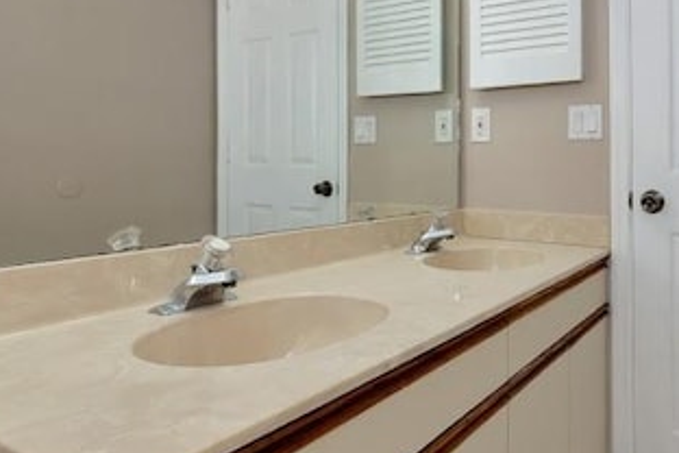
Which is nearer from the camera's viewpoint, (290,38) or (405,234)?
(290,38)

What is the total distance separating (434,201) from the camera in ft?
6.05

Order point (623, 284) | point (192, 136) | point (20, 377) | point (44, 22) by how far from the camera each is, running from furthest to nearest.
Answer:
point (623, 284) > point (192, 136) > point (44, 22) > point (20, 377)

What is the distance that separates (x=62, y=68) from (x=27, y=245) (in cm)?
30

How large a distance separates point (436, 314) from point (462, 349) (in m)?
0.07

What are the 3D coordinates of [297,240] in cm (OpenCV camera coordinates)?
(-8, 3, 140)

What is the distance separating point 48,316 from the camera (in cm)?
102

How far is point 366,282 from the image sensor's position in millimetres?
1260

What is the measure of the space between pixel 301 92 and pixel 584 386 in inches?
43.2

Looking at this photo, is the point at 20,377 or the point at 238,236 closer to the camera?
the point at 20,377

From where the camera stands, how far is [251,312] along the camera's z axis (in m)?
1.13

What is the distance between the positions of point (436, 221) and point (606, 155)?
58 cm

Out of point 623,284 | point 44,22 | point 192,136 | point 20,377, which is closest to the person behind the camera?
point 20,377

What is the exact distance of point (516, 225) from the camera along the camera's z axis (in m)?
1.76

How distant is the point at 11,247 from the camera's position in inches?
40.0

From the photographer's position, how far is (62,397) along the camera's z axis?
718mm

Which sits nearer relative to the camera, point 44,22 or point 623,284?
point 44,22

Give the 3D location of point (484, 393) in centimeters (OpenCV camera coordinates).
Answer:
(27, 30, 98)

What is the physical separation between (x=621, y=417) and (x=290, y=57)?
1.41 meters

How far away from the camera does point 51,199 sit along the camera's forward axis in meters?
1.06

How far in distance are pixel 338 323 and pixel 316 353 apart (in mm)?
377

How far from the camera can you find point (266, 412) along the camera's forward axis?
2.01 feet

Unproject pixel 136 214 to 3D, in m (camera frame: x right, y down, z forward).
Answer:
(-0.37, -0.03, 1.16)
